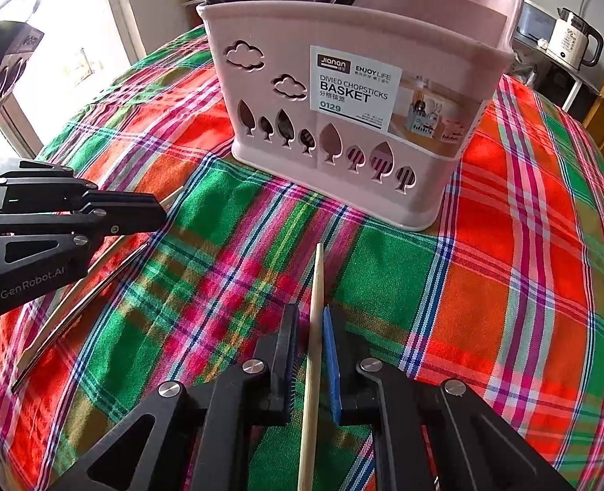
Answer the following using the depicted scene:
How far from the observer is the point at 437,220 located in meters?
0.15

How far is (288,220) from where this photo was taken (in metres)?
0.15

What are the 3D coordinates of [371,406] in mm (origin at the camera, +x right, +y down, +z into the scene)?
(20, 47, 67)

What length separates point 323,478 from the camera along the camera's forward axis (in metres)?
0.09

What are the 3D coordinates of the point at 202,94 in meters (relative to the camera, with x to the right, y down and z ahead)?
(-0.099, -0.148, 0.225)

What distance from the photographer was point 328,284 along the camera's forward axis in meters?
0.13

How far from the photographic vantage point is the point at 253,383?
2.88 inches

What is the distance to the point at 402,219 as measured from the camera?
146mm

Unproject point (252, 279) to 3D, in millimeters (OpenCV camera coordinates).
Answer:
(-25, 17, 136)

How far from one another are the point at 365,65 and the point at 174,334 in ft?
0.49

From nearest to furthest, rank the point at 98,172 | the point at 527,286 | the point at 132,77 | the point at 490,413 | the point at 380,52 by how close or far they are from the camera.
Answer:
1. the point at 490,413
2. the point at 380,52
3. the point at 527,286
4. the point at 98,172
5. the point at 132,77

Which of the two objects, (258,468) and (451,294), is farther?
(451,294)

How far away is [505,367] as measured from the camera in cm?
10.3

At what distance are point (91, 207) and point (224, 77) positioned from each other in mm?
102

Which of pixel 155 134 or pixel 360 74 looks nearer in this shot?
pixel 360 74

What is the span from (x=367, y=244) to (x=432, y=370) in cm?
7.4

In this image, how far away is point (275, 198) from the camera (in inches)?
6.32

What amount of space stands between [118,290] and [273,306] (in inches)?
3.87

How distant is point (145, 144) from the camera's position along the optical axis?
7.59 inches

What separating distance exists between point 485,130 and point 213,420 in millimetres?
283

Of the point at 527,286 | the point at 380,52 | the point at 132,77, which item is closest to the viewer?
the point at 380,52

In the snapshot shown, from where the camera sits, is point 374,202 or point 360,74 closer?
point 360,74
